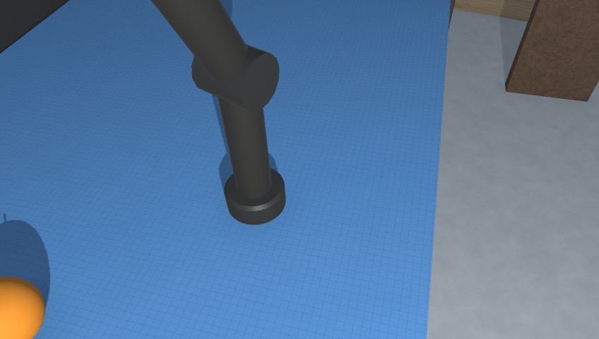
dist the surface at x=178, y=45 to the surface at x=93, y=253: 0.458 metres
the surface at x=38, y=58 distance from lens: 0.825 metres
the surface at x=457, y=155 depth estimate: 1.712 metres
straight-line distance the surface at x=257, y=146 to the surface at x=251, y=203: 0.083 metres
dist the surface at x=457, y=155 to the surface at x=259, y=138: 1.402 metres
farther from camera (the surface at x=257, y=146 vs the surface at x=178, y=45): the surface at x=178, y=45
the surface at x=251, y=203 camera distance: 0.526 metres
